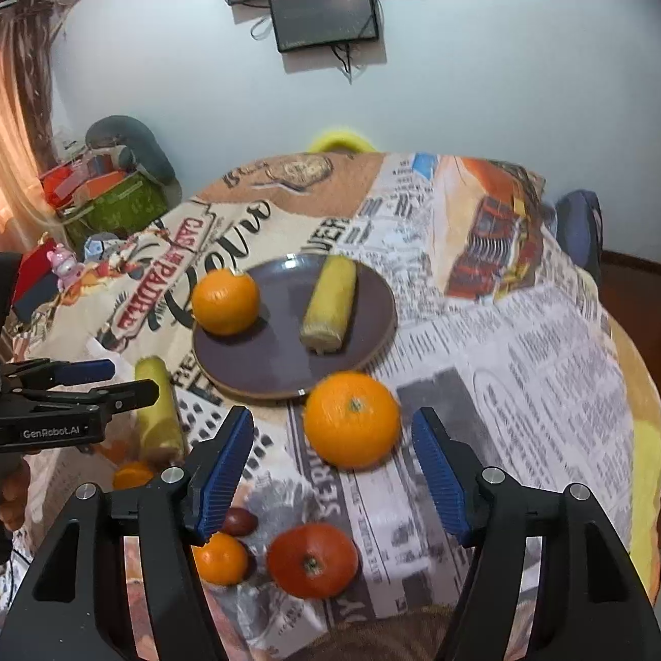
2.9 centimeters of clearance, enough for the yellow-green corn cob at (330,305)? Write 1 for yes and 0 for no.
0
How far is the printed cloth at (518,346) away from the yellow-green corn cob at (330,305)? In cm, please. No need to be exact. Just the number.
17
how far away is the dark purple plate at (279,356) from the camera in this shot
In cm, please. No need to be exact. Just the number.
28
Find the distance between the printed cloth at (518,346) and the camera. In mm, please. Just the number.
246
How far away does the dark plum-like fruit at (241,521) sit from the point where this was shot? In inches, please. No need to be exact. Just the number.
6
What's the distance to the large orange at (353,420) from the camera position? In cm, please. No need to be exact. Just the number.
18
